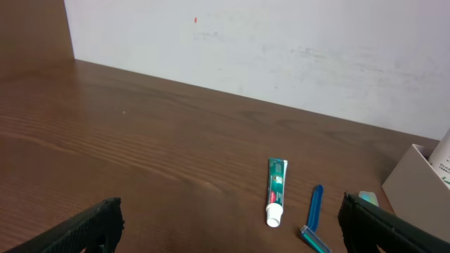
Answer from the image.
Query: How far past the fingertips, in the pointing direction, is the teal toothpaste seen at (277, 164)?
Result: 9.3 inches ahead.
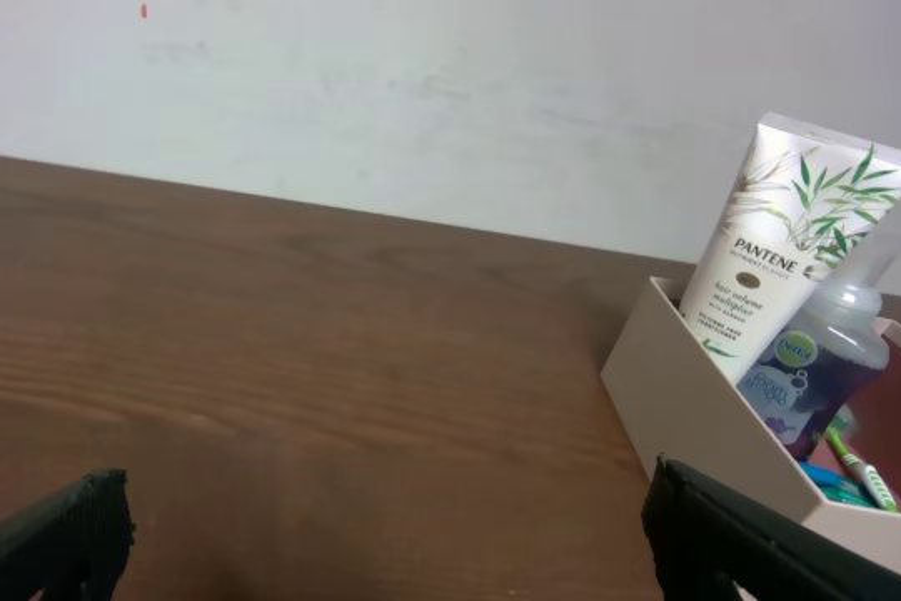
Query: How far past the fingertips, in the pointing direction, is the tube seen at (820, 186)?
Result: 8.3 inches ahead.
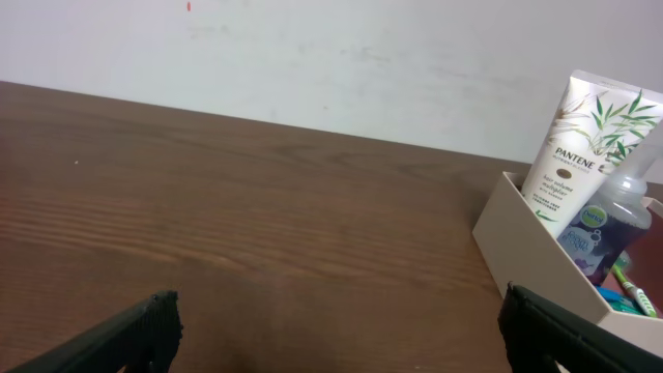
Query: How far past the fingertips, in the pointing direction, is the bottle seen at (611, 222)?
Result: 8.4 inches ahead.
